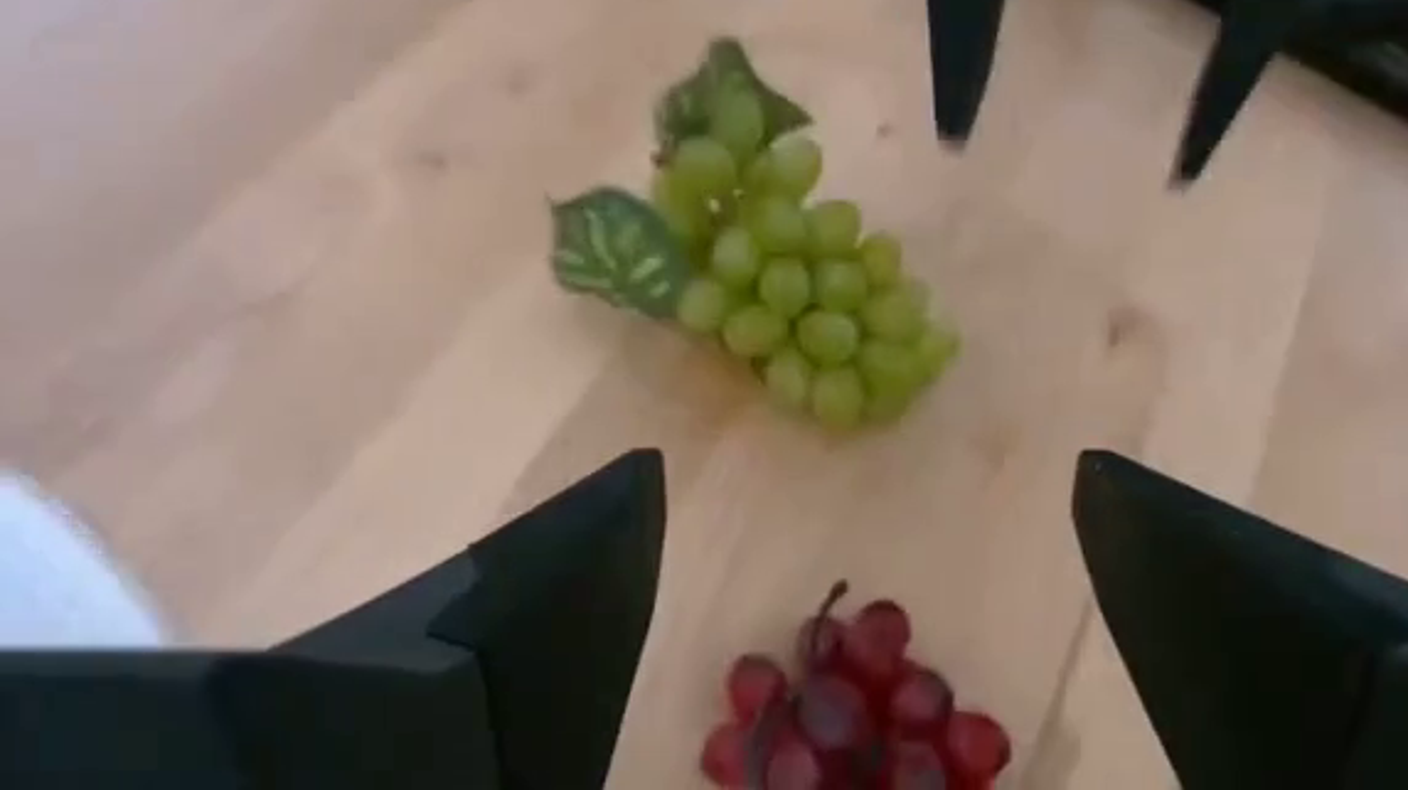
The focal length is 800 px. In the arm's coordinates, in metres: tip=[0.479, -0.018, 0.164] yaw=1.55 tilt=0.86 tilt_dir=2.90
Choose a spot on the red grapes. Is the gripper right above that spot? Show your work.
Red grapes: pixel (848, 705)
Spot straight below the gripper: (703, 647)
Error right in the image ≈ 0.034 m
Error up in the image ≈ -0.018 m
Image right, in the arm's axes = (cos(yaw), sin(yaw)) = (cos(1.55), sin(1.55)) = (0.021, 1.000)
Image up, in the arm's axes = (-sin(yaw), cos(yaw)) = (-1.000, 0.021)
Move = error right × image right + error up × image up = 0.034 × (0.021, 1.000) + (-0.018) × (-1.000, 0.021) = (0.019, 0.034) m
Goal = tip + move = (0.479, -0.018) + (0.019, 0.034) = (0.498, 0.016) m
Distance to move = √(0.019² + 0.034²) = 0.039 m
Lined up (within 0.02 m)? 0.039 ≥ 0.02, so no
